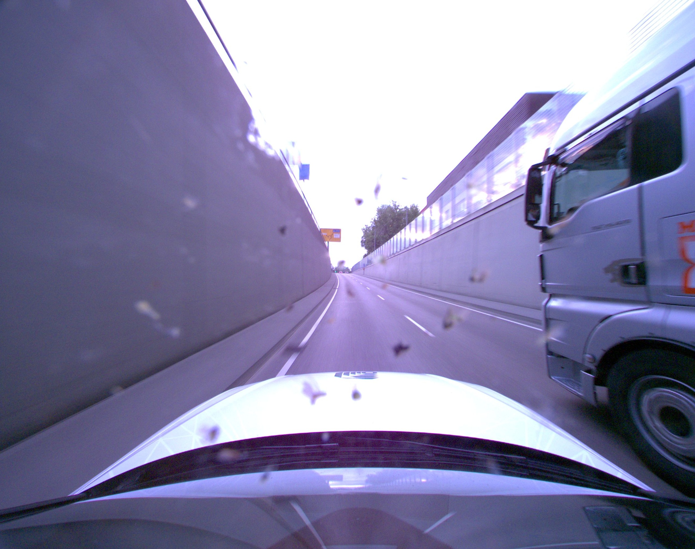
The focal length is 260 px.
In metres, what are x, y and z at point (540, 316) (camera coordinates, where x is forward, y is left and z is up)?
(3.14, -2.27, -0.52)

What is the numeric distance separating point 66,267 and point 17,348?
0.75m

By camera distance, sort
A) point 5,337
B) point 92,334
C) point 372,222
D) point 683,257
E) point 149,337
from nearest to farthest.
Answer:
1. point 683,257
2. point 5,337
3. point 92,334
4. point 149,337
5. point 372,222

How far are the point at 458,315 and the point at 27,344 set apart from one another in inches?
405

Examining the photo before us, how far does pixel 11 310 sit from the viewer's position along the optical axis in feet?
6.69

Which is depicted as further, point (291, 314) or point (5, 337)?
point (291, 314)

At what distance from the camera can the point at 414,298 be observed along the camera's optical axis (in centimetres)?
1693

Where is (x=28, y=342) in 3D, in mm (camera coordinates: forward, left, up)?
(2128, 2651, -564)

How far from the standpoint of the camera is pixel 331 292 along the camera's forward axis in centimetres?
2154

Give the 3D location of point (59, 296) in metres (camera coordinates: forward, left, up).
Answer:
(2.37, 2.67, -0.21)

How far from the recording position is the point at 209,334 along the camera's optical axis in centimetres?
484

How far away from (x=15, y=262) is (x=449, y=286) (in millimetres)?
18348

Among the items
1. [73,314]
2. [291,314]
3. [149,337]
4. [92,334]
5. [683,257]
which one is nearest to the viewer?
[683,257]

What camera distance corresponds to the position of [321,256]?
25.7 m

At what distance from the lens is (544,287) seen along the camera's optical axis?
10.0 feet

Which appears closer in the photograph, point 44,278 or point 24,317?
point 24,317

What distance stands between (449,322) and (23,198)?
29.2 ft

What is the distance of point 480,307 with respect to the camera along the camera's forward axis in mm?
11171

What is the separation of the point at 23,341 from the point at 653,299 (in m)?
4.92

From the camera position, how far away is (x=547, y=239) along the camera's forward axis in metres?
2.99

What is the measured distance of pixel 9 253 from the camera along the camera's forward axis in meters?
2.05

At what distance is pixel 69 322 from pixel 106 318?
334mm

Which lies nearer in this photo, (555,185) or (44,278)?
(44,278)
